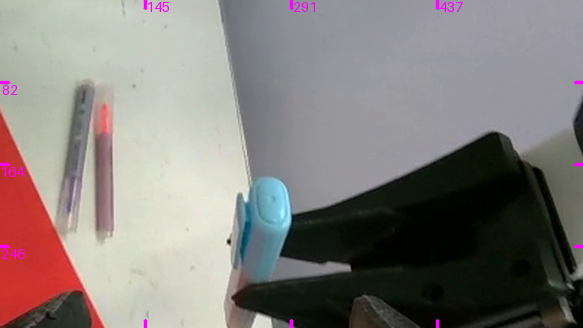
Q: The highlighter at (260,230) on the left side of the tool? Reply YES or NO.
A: NO
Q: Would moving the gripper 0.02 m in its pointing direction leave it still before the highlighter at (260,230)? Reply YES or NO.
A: YES
